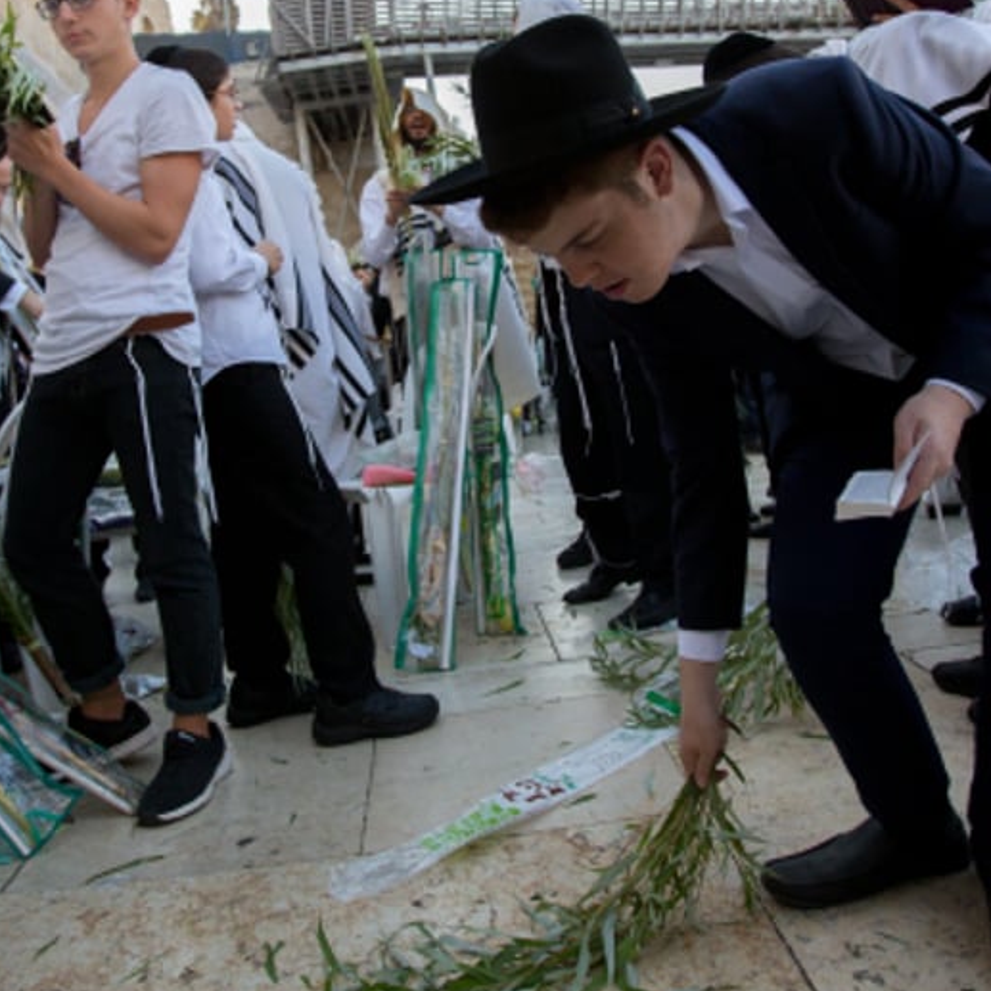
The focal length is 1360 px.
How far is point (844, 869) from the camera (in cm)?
159.3
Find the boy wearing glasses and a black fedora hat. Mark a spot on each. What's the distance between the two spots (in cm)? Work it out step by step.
Boy wearing glasses: at (121, 376), depth ≈ 225.5 cm
Black fedora hat: at (554, 106), depth ≈ 148.9 cm
Offset in the image plane ≈ 72.3 cm
Depth offset = 225.5 − 148.9 = 76.6 cm
Distance = √(offset in the image plane² + depth offset²) = √(72.3² + 76.6²) = 105.3 cm
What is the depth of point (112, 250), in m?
2.303
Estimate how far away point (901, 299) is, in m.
1.604
